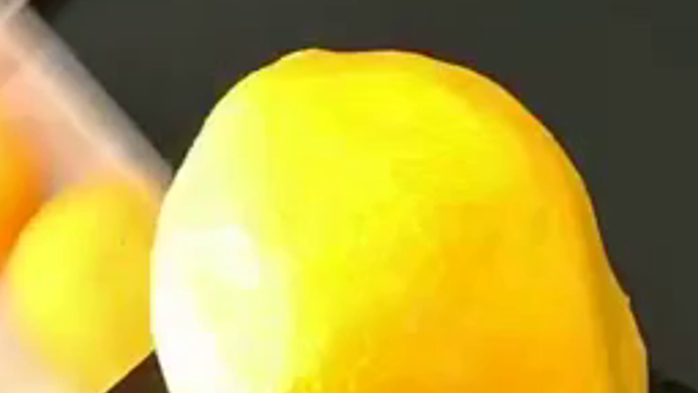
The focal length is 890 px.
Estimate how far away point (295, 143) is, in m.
0.076
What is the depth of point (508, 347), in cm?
6.9
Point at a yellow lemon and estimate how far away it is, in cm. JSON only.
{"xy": [80, 255], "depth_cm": 22.3}
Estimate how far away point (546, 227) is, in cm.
7.2
